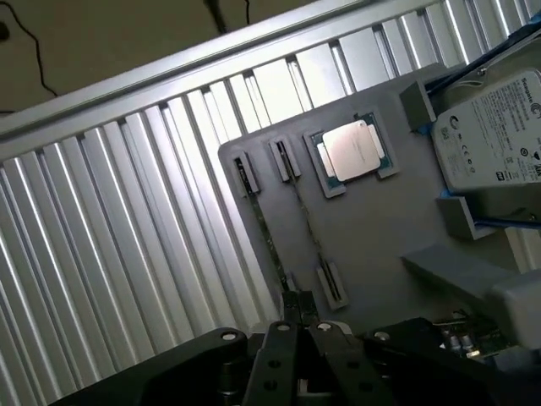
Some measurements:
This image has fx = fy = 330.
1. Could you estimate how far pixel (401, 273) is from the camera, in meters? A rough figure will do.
I'd say 0.28 m.
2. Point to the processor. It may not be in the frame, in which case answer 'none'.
(351, 152)
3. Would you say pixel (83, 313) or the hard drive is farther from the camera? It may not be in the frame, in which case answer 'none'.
Pixel (83, 313) is the more distant one.
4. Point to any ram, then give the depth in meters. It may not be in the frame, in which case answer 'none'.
(270, 241), 0.28 m
